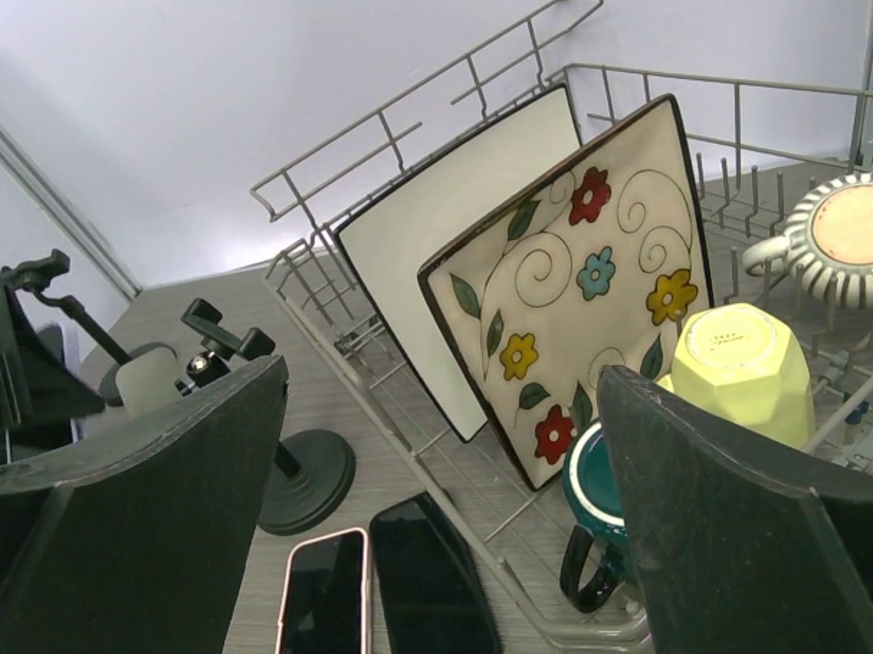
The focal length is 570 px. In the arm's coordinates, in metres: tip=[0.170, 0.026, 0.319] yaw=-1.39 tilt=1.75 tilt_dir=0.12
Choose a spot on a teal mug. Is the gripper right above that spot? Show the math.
Teal mug: pixel (593, 495)
Going straight down, the gripper lands at: (569, 619)
Gap right in the picture ≈ 0.020 m
Gap up in the picture ≈ 0.072 m
Picture right, in the arm's axes = (cos(yaw), sin(yaw)) = (cos(-1.39), sin(-1.39)) = (0.180, -0.984)
Picture up, in the arm's axes = (-sin(yaw), cos(yaw)) = (0.984, 0.180)
Move = gap right × picture right + gap up × picture up = 0.020 × (0.180, -0.984) + 0.072 × (0.984, 0.180) = (0.074, -0.007) m
Target = tip + move = (0.170, 0.026) + (0.074, -0.007) = (0.244, 0.019) m
Length of the move = √(0.074² + (-0.007)²) = 0.074 m
Lined up (within 0.02 m)? 0.074 ≥ 0.02, so no
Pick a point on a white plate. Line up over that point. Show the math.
White plate: pixel (394, 236)
Going straight down, the gripper lands at: (569, 619)
Gap right in the picture ≈ -0.071 m
Gap up in the picture ≈ 0.236 m
Picture right, in the arm's axes = (cos(yaw), sin(yaw)) = (cos(-1.39), sin(-1.39)) = (0.180, -0.984)
Picture up, in the arm's axes = (-sin(yaw), cos(yaw)) = (0.984, 0.180)
Move = gap right × picture right + gap up × picture up = -0.071 × (0.180, -0.984) + 0.236 × (0.984, 0.180) = (0.219, 0.112) m
Target = tip + move = (0.170, 0.026) + (0.219, 0.112) = (0.389, 0.138) m
Length of the move = √(0.219² + 0.112²) = 0.246 m
Lined up to begin with (within 0.02 m)? 0.246 ≥ 0.02, so no
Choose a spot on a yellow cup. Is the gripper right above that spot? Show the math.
Yellow cup: pixel (739, 367)
Going straight down, the gripper lands at: (569, 619)
Gap right in the picture ≈ 0.115 m
Gap up in the picture ≈ 0.115 m
Picture right, in the arm's axes = (cos(yaw), sin(yaw)) = (cos(-1.39), sin(-1.39)) = (0.180, -0.984)
Picture up, in the arm's axes = (-sin(yaw), cos(yaw)) = (0.984, 0.180)
Move = gap right × picture right + gap up × picture up = 0.115 × (0.180, -0.984) + 0.115 × (0.984, 0.180) = (0.134, -0.092) m
Target = tip + move = (0.170, 0.026) + (0.134, -0.092) = (0.304, -0.066) m
Length of the move = √(0.134² + (-0.092)²) = 0.163 m
Lined up (within 0.02 m)? 0.163 ≥ 0.02, so no
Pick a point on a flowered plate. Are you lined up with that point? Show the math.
Flowered plate: pixel (573, 281)
Going straight down, the gripper lands at: (569, 619)
Gap right in the picture ≈ 0.039 m
Gap up in the picture ≈ 0.198 m
Picture right, in the arm's axes = (cos(yaw), sin(yaw)) = (cos(-1.39), sin(-1.39)) = (0.180, -0.984)
Picture up, in the arm's axes = (-sin(yaw), cos(yaw)) = (0.984, 0.180)
Move = gap right × picture right + gap up × picture up = 0.039 × (0.180, -0.984) + 0.198 × (0.984, 0.180) = (0.202, -0.003) m
Target = tip + move = (0.170, 0.026) + (0.202, -0.003) = (0.372, 0.023) m
Length of the move = √(0.202² + (-0.003)²) = 0.202 m
Lined up (within 0.02 m)? 0.202 ≥ 0.02, so no
